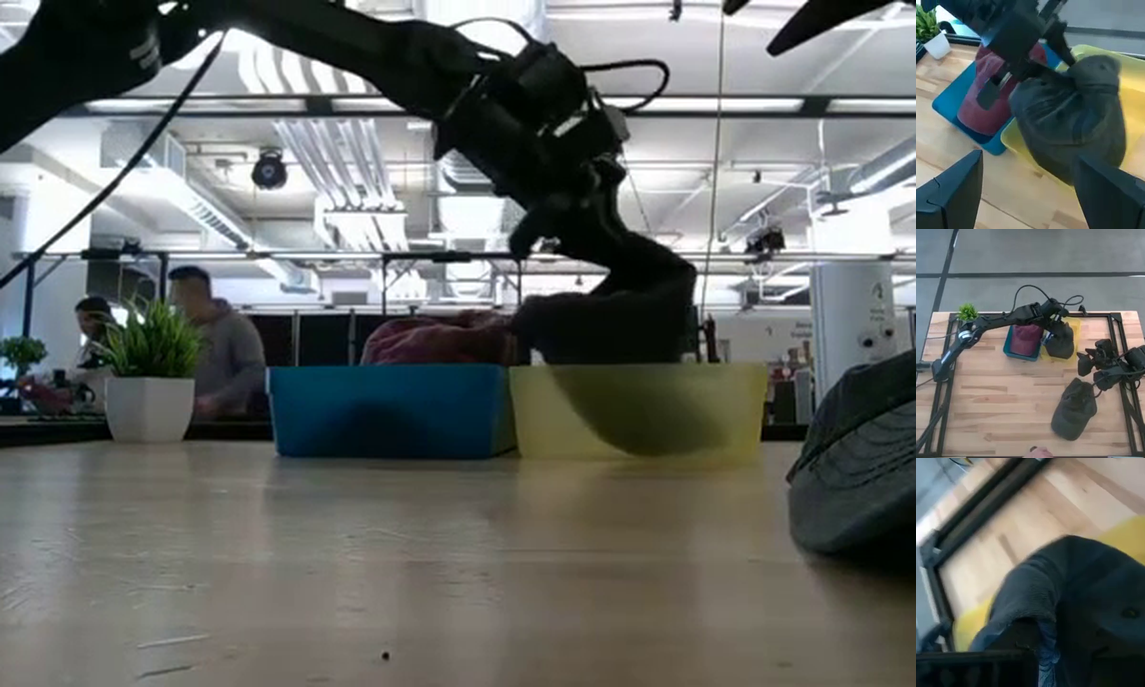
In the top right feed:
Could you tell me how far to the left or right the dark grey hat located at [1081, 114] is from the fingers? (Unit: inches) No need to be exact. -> 3 inches to the right
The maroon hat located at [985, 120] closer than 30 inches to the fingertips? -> Yes
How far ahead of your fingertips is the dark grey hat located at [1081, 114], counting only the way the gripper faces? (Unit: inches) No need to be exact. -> Approx. 6 inches
